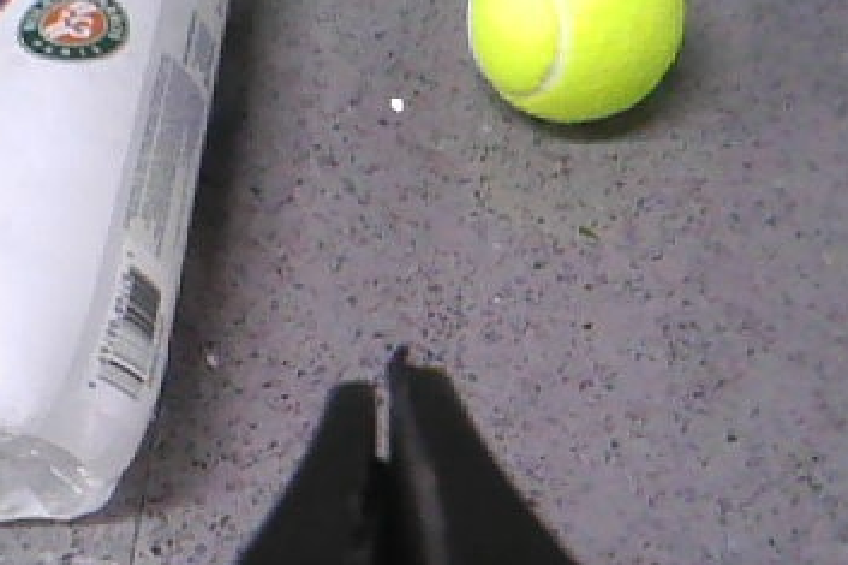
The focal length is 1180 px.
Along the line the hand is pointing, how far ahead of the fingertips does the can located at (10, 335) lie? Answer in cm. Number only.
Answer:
13.8
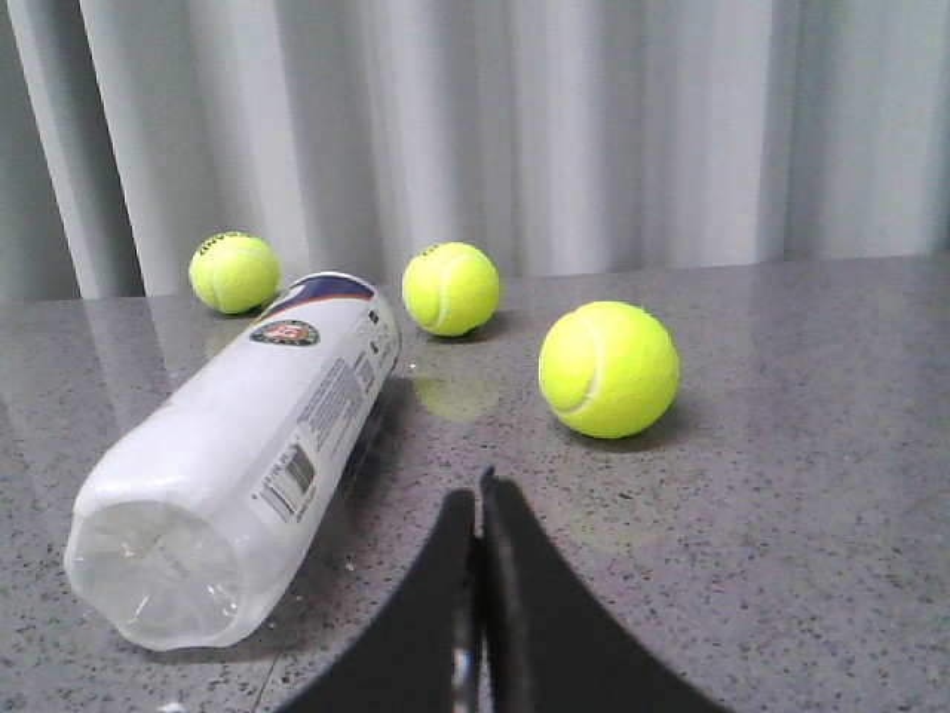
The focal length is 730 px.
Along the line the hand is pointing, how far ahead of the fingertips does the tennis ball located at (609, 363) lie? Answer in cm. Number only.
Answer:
21.1
